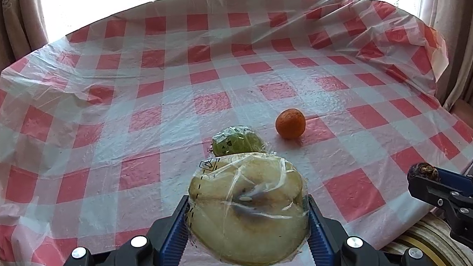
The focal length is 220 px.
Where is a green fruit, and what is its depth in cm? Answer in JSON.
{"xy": [233, 140], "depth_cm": 22.5}
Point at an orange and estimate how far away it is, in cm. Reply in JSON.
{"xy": [290, 122], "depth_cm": 25.6}
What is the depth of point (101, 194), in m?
0.217
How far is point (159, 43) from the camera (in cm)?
46.8
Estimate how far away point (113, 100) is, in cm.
37.1
